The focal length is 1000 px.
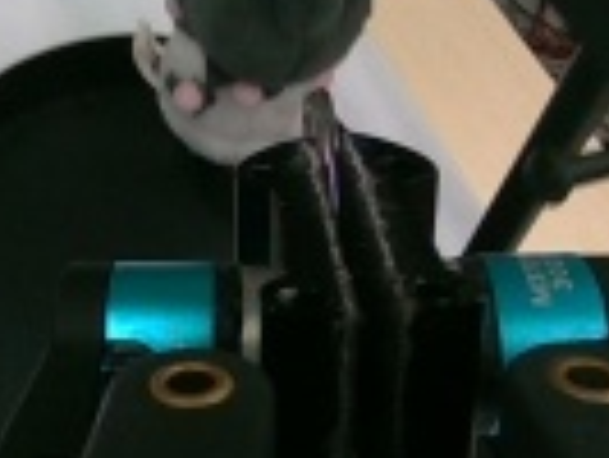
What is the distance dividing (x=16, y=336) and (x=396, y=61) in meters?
0.215

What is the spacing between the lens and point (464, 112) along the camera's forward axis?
0.437 metres

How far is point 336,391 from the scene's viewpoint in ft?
0.259

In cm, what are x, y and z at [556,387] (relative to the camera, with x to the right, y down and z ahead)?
(1.6, 1.0, 6.5)

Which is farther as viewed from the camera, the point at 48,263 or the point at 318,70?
the point at 48,263

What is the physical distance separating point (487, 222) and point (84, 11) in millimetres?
215

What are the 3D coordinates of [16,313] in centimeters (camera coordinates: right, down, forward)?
(-9.5, 2.8, 32.0)

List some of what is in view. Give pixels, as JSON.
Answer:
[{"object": "bare peg", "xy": [606, 162]}]

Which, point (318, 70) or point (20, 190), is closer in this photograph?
point (318, 70)

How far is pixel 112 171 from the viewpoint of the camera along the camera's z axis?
358mm

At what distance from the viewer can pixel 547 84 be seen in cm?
46.2

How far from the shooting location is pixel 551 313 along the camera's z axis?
0.257 ft

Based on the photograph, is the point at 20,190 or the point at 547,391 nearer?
the point at 547,391

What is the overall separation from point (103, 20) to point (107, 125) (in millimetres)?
57

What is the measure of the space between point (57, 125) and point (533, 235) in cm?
19.3

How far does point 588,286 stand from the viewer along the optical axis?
8.1 centimetres

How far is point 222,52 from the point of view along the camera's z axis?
11.04 inches

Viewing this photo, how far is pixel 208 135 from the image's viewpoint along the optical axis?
31.4cm
